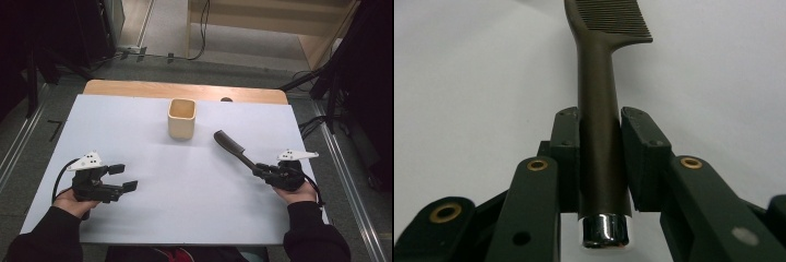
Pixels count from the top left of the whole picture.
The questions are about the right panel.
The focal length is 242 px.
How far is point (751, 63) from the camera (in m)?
0.17
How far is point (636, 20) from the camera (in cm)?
14.6
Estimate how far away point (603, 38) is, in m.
0.12
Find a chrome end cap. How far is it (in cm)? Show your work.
Location: (603, 230)
Edge pixels: (582, 231), (628, 231)
Size in the image = 628 − 582 = 46 px
Actual size ≈ 1.4 cm
Depth = focal length × actual size ÷ size in the image = 242 × 1.4 ÷ 46 = 7.4 cm
